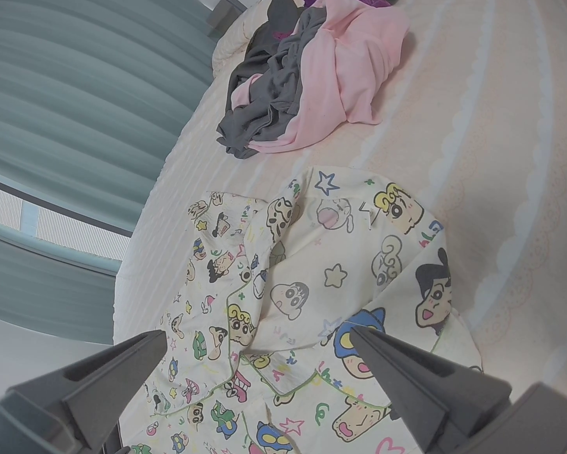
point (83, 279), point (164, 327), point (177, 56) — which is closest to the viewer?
point (164, 327)

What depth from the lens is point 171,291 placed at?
1.301 ft

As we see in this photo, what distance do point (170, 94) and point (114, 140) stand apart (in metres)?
0.484

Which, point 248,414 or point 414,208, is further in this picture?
point 248,414

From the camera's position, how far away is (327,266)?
0.618 ft

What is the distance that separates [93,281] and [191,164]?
1666mm

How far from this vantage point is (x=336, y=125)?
0.745 ft

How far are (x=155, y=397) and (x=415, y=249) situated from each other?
20.84 inches

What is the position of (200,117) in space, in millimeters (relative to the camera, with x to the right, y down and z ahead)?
(-337, -472, 747)

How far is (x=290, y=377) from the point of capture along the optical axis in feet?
0.513

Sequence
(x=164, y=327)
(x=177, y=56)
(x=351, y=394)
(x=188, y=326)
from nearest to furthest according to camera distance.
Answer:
(x=351, y=394) → (x=188, y=326) → (x=164, y=327) → (x=177, y=56)

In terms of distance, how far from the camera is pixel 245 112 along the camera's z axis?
28.1cm

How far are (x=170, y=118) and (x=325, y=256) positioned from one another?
4.767 feet

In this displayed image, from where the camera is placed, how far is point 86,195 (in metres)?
1.006

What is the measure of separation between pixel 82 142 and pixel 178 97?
713 millimetres

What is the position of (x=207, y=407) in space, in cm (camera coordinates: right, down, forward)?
(-9.5, 24.7, 20.2)

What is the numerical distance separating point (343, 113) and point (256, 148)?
0.153 m

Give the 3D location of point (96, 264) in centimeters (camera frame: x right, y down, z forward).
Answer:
(-150.7, 30.4, 120.1)

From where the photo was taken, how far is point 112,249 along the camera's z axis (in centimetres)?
134.8

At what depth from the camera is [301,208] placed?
0.690 ft

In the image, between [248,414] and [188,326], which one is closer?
[248,414]

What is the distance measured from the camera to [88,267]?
118.5 centimetres

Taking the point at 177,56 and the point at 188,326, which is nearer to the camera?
the point at 188,326
